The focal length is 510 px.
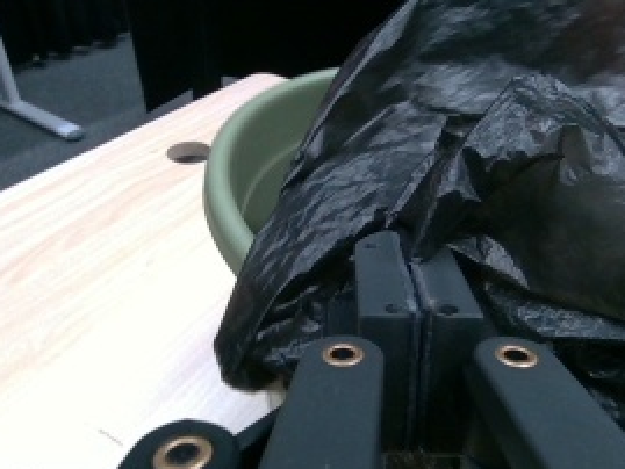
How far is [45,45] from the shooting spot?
2328 millimetres

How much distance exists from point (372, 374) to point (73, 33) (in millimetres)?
2735

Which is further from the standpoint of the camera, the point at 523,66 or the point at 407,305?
the point at 523,66

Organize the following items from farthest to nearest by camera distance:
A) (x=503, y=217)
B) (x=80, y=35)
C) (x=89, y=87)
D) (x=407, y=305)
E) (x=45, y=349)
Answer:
(x=80, y=35) > (x=89, y=87) > (x=45, y=349) > (x=503, y=217) > (x=407, y=305)

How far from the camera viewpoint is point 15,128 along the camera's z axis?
1862 mm

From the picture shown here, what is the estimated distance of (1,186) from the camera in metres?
1.585

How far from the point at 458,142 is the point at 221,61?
1762 millimetres

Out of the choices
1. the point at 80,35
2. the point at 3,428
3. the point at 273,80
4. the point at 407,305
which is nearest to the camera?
the point at 407,305

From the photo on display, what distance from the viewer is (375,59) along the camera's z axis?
155mm

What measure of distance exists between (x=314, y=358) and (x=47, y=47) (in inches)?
105.81

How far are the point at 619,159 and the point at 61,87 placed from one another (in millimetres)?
2401

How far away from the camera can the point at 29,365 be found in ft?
1.134

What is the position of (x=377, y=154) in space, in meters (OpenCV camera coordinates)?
(0.017, -0.021, 0.133)

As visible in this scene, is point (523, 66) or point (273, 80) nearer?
point (523, 66)

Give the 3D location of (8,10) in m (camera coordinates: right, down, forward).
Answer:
(-1.227, -0.910, 2.148)

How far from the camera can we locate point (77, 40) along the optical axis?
95.22 inches

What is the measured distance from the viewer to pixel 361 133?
5.71 inches

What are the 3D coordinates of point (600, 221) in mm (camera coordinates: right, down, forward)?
(56, -3, 94)

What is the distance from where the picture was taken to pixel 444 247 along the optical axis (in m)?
0.101

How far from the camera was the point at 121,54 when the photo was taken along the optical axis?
8.090 feet

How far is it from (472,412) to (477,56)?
112 millimetres

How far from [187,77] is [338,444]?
5.870 feet

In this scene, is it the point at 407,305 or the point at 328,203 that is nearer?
the point at 407,305
